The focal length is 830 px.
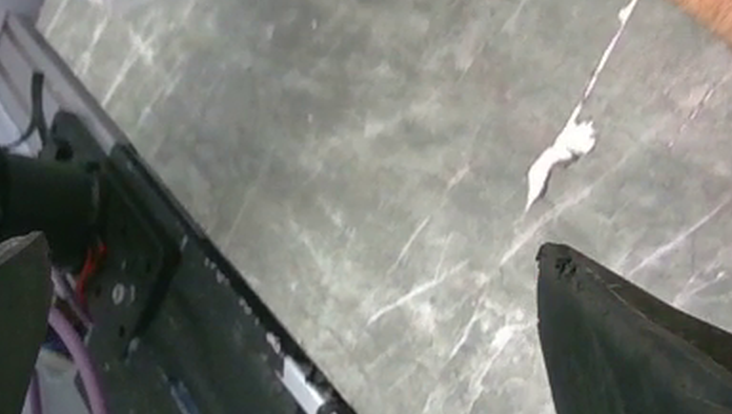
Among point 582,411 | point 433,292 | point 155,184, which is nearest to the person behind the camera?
point 582,411

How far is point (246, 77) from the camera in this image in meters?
0.409

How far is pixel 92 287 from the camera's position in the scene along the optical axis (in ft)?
1.550

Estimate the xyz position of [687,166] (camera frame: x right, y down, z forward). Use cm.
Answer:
(9.0, -1.2, 23.7)

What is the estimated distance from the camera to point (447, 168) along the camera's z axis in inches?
11.94

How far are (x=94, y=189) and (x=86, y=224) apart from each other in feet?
0.068

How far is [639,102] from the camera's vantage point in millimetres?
251

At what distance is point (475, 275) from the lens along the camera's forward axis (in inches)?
11.27

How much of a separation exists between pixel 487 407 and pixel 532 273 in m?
0.046

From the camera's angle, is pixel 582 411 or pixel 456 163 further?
pixel 456 163

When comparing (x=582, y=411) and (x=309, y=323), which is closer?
(x=582, y=411)

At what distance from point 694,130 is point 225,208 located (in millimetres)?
234

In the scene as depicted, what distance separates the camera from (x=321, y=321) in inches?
13.39

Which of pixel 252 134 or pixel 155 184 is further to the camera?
pixel 155 184

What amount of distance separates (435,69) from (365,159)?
0.155 ft

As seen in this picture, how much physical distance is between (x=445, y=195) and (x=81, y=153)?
30.0 centimetres

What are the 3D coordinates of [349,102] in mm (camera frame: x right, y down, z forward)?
(-7, -45, 349)

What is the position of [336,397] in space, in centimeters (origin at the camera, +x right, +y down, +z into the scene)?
(-1.2, 7.4, 32.7)

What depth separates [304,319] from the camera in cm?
34.9

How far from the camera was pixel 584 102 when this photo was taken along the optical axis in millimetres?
264

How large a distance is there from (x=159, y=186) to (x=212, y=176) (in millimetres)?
57

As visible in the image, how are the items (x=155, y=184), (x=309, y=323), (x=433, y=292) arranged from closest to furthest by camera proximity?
(x=433, y=292), (x=309, y=323), (x=155, y=184)

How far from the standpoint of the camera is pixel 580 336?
127 millimetres
